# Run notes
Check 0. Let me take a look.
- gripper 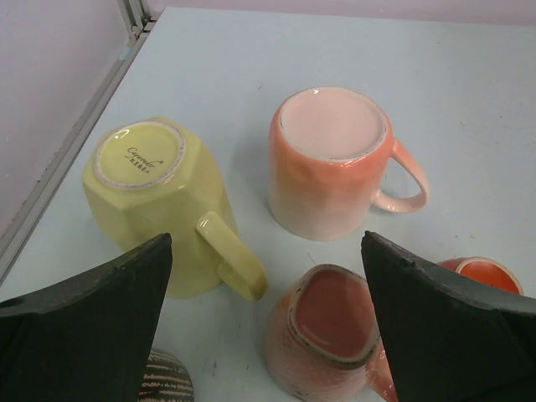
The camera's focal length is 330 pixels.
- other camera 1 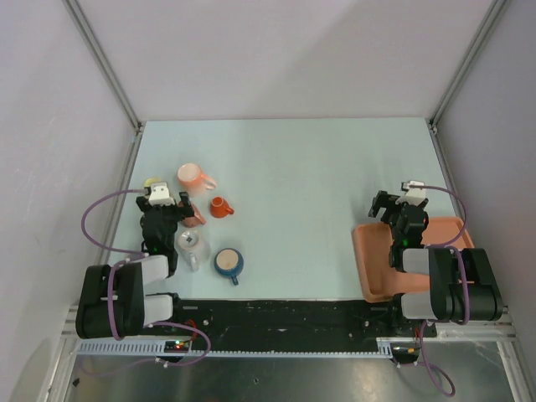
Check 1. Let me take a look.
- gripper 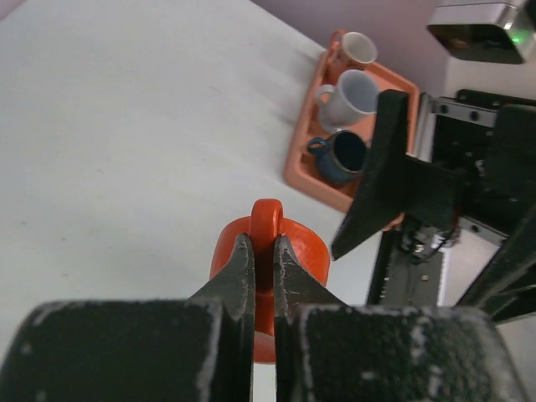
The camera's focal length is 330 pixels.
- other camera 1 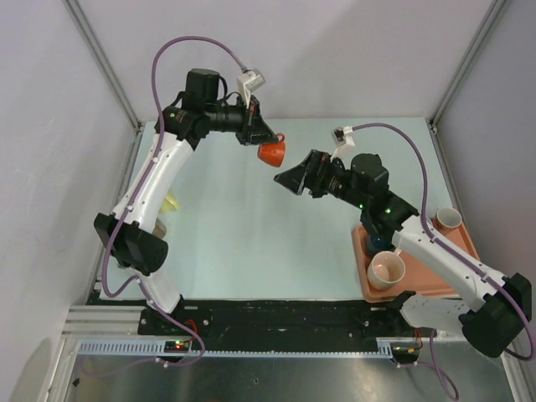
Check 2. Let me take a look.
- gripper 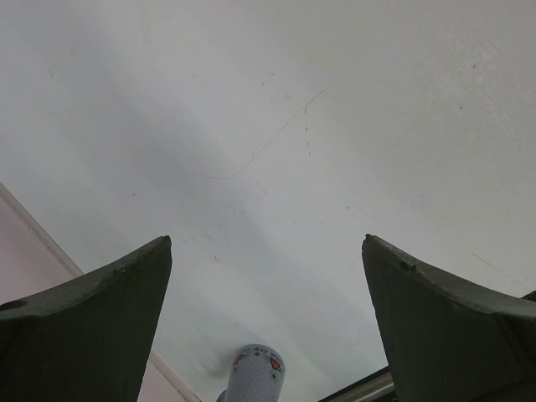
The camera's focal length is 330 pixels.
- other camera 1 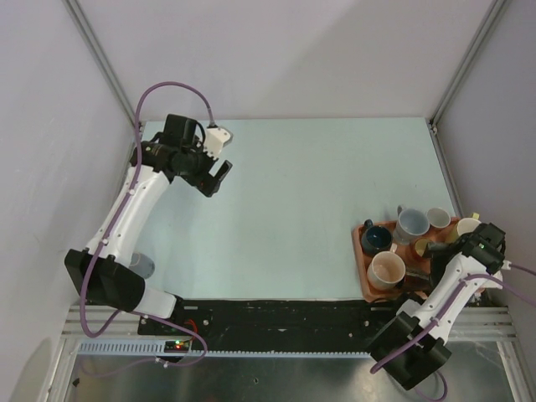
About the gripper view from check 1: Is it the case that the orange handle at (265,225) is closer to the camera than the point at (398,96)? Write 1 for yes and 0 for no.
1
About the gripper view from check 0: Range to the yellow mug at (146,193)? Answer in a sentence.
The distance between the lens and the yellow mug at (146,193) is 6.2 inches.
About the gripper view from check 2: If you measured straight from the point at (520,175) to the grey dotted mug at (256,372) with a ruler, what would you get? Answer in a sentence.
From the point at (520,175) to the grey dotted mug at (256,372) it is 14.1 inches.
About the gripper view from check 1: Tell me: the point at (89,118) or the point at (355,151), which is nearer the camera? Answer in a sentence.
Of the point at (89,118) and the point at (355,151), the lower depth value goes to the point at (89,118).
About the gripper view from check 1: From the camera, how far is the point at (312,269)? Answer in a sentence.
The z-distance from the camera to the point at (312,269) is 6.4 inches.
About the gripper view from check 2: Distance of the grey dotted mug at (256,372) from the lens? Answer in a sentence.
The camera is separated from the grey dotted mug at (256,372) by 15.2 inches.
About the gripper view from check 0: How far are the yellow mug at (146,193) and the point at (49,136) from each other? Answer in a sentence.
The distance from the yellow mug at (146,193) to the point at (49,136) is 11.2 inches.
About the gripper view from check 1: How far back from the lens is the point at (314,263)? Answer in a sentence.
The point at (314,263) has a depth from the camera of 6.5 inches.
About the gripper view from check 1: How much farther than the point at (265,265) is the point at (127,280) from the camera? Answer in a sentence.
The range offset of the point at (127,280) beyond the point at (265,265) is 12.9 inches.
